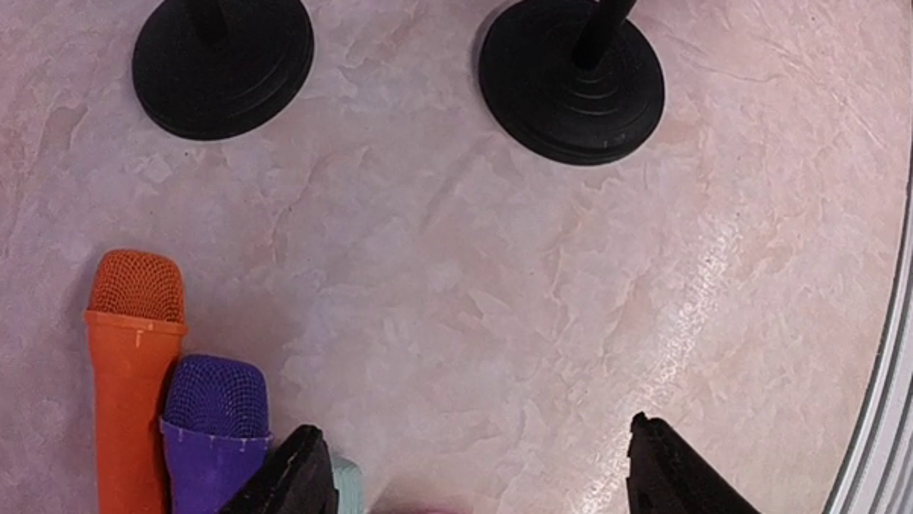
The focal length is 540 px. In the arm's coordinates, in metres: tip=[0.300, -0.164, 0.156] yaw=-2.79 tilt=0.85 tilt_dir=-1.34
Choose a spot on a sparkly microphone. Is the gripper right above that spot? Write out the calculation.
Sparkly microphone: pixel (216, 429)
Going straight down, the gripper lands at: (435, 416)
Error right in the image: about -0.088 m
Error up in the image: about -0.008 m
Image right, in the arm's axes = (cos(yaw), sin(yaw)) = (cos(-2.79), sin(-2.79)) = (-0.939, -0.344)
Image up, in the arm's axes = (-sin(yaw), cos(yaw)) = (0.344, -0.939)
Move = error right * image right + error up * image up = -0.088 * (-0.939, -0.344) + (-0.008) * (0.344, -0.939) = (0.080, 0.038) m
Goal = tip + move = (0.300, -0.164) + (0.080, 0.038) = (0.380, -0.126) m
Length of the move = sqrt(0.080^2 + 0.038^2) = 0.089 m
Lined up (within 0.02 m)? 0.089 >= 0.02, so no
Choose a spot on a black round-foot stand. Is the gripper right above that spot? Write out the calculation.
Black round-foot stand: pixel (202, 91)
Going straight down, the gripper lands at: (435, 416)
Error right in the image: about -0.127 m
Error up in the image: about 0.156 m
Image right, in the arm's axes = (cos(yaw), sin(yaw)) = (cos(-2.79), sin(-2.79)) = (-0.939, -0.344)
Image up, in the arm's axes = (-sin(yaw), cos(yaw)) = (0.344, -0.939)
Move = error right * image right + error up * image up = -0.127 * (-0.939, -0.344) + 0.156 * (0.344, -0.939) = (0.173, -0.103) m
Goal = tip + move = (0.300, -0.164) + (0.173, -0.103) = (0.473, -0.267) m
Length of the move = sqrt(0.173^2 + (-0.103)^2) = 0.201 m
Lined up (within 0.02 m)? 0.201 >= 0.02, so no
